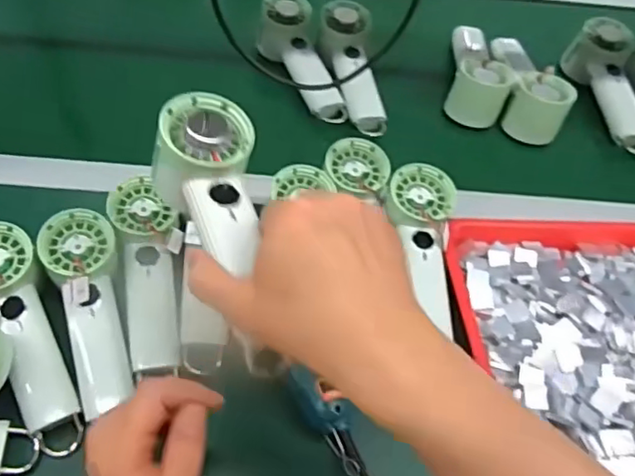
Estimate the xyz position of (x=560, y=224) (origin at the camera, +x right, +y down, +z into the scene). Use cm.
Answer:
(25.0, -1.4, 63.6)

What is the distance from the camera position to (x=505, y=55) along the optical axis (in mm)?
802

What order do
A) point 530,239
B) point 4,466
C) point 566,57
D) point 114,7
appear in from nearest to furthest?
point 4,466 → point 530,239 → point 566,57 → point 114,7

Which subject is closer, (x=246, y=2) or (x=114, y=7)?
(x=246, y=2)

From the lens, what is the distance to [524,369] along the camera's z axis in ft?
1.723

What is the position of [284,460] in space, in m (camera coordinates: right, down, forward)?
(-0.035, 0.219, 0.566)

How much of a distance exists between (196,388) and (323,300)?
117 mm

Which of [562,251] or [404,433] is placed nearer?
[404,433]

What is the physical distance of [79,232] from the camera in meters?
0.486

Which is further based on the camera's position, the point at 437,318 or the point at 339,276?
the point at 437,318

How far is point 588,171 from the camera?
0.754 metres

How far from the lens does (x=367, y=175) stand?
58.4 cm

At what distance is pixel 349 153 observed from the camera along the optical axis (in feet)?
1.934

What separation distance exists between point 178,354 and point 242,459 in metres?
0.153

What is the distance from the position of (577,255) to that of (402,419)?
410 mm

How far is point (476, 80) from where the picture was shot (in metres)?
0.714

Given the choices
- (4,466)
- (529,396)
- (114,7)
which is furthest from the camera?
(114,7)

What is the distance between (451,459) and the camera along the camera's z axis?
0.283 meters

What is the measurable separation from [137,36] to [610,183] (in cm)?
84.1

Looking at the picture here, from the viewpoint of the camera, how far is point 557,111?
2.345 feet

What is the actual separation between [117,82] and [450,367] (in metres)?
0.986

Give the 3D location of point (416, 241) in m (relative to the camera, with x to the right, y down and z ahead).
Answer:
(0.090, 0.004, 0.556)
